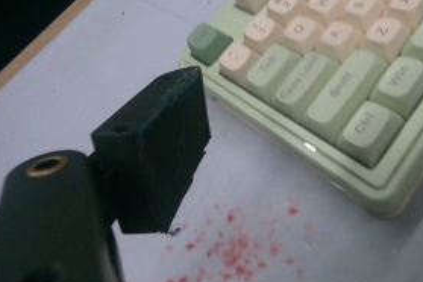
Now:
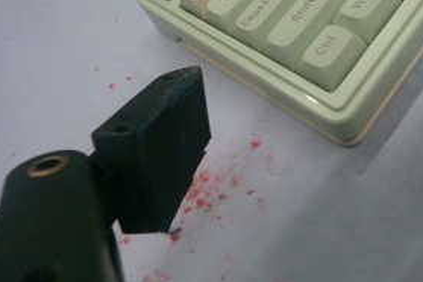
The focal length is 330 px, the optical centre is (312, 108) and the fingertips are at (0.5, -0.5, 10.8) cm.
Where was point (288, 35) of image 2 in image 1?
[328, 111]
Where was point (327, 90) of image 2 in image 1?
[367, 166]
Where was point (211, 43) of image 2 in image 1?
[250, 111]
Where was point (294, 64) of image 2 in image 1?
[334, 138]
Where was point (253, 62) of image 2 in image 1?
[293, 134]
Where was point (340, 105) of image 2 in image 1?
[380, 183]
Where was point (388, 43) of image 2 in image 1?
out of view
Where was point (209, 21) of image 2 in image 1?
[249, 90]
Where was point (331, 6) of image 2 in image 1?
[368, 81]
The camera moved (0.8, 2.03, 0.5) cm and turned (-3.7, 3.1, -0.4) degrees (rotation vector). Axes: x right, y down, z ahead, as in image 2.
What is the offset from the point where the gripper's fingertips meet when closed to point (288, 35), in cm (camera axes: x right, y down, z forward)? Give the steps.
In image 1: (328, 111)
Lens distortion: small
With the camera's turn undone = (328, 111) rotated by (3.7, -3.1, 0.4) degrees = (310, 90)
Parallax in y = 90 - 35 = 55 px
Pixels from centre = 90 - 108 = -18 px
Depth = (focal length * move down - pixels from centre * move ahead) / parallax = (330 * 2.03 - (-18) * 0.5) / 55 = (669.9 - (-9)) / 55 = 678.9 / 55 = 12.3 cm
Right of the camera = (x - centre x) * depth / focal length = (288 - 312) * 12.3 / 330 = -0.9 cm
Down from the camera = (y - centre y) * depth / focal length = (35 - 108) * 12.3 / 330 = -2.7 cm
Offset = (right, down, depth) - fingertips = (-0.9, -2.7, 12.3) - (0.5, -0.5, 10.8) = (-1.4, -2.2, 1.5) cm
Between the fingers? no
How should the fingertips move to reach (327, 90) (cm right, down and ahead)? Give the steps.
In image 1: (367, 166)
Lens distortion: small
With the camera's turn undone = (367, 166) rotated by (3.7, -3.1, 0.4) degrees = (348, 144)
Parallax in y = 144 - 90 = 54 px
Pixels from centre = 144 - 108 = 36 px
Depth = (focal length * move down - pixels from centre * move ahead) / parallax = (330 * 2.03 - 36 * 0.5) / 54 = (669.9 - 18) / 54 = 651.9 / 54 = 12.1 cm
Right of the camera = (x - centre x) * depth / focal length = (327 - 312) * 12.1 / 330 = 0.6 cm
Down from the camera = (y - centre y) * depth / focal length = (90 - 108) * 12.1 / 330 = -0.7 cm
Offset = (right, down, depth) - fingertips = (0.6, -0.7, 12.1) - (0.5, -0.5, 10.8) = (0.1, -0.2, 1.3) cm
Between the fingers? maybe
